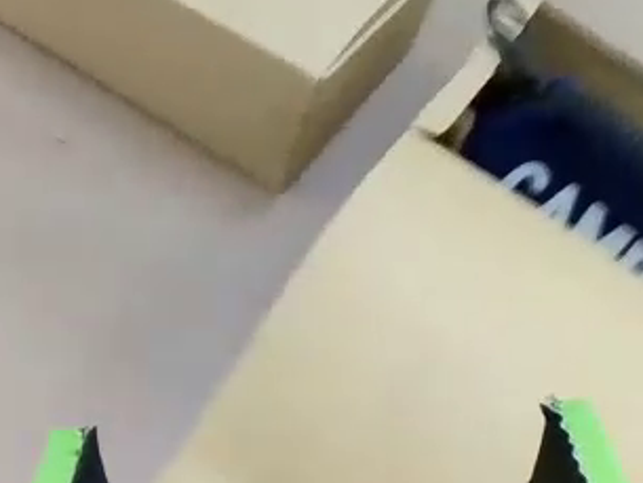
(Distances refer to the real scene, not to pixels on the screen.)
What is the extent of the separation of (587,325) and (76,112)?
0.296 meters

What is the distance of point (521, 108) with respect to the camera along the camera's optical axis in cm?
40.1

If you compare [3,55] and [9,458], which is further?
[3,55]

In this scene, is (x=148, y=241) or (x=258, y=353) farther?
(x=148, y=241)

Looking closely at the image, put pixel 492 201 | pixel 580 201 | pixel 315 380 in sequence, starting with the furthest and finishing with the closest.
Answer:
pixel 580 201 > pixel 492 201 > pixel 315 380

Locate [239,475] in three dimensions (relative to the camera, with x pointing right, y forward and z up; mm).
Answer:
(-27, 245, -78)

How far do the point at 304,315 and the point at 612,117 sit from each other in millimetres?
220

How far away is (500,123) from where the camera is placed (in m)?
0.408

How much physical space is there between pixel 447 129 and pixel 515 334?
11.5cm

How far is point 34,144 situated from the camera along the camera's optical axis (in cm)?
39.8

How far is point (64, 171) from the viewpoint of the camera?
0.393 meters

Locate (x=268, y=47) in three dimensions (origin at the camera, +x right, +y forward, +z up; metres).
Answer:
(-0.024, 0.354, 0.092)

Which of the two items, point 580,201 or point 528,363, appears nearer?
point 528,363

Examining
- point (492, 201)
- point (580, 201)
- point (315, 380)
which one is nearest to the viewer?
point (315, 380)

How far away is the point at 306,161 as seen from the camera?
1.404 ft

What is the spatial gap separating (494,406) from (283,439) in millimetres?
80

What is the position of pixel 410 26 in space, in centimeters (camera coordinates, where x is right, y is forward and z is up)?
(5.8, 48.1, 13.9)

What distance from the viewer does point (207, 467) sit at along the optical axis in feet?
0.806

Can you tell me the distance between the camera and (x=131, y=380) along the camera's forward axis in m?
0.337

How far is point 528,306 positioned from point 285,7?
0.190 metres

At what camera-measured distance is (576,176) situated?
406 millimetres

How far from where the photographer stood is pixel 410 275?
0.297 meters

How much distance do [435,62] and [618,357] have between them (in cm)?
28.9
